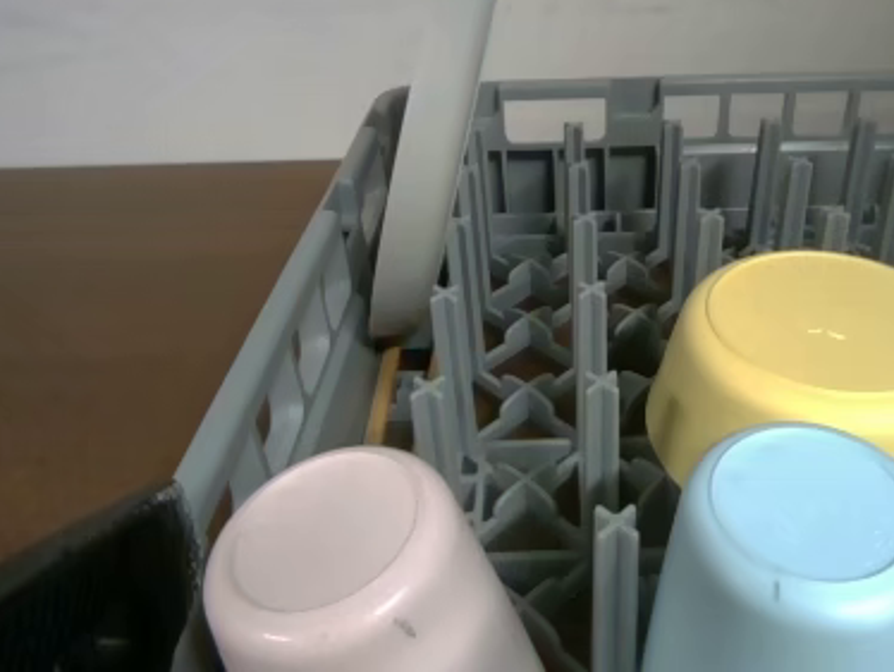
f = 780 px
What's the left-right separation from the fingertips to the pink cup?
a. 4 centimeters left b. 4 centimeters right
a. 4 centimeters left
Does the direction the gripper faces take it within 5 centimeters of the yellow bowl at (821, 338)?
a. No b. Yes
a. No
If the gripper moves 7.8 centimeters in the direction it points, is it still short of the yellow bowl, or not?
a. Yes b. No
a. Yes
Along the tool's pointing axis, how far past the tip is the pink cup?
a. 3 centimeters b. 4 centimeters c. 2 centimeters
b. 4 centimeters
